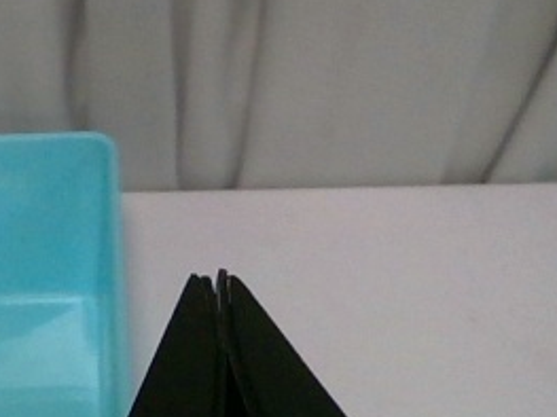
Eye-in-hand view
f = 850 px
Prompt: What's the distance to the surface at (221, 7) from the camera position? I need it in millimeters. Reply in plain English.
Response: The camera is separated from the surface at (221, 7) by 453 mm.

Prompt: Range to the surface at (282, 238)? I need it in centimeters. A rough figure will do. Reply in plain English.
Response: The depth of the surface at (282, 238) is 51 cm.

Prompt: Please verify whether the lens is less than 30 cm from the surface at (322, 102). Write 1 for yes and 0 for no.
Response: 0

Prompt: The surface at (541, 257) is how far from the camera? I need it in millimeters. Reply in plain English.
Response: The estimated depth of the surface at (541, 257) from the camera is 532 mm.

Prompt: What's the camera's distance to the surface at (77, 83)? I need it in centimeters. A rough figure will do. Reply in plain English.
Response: The depth of the surface at (77, 83) is 47 cm.

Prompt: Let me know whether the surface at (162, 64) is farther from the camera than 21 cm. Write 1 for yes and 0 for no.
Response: 1

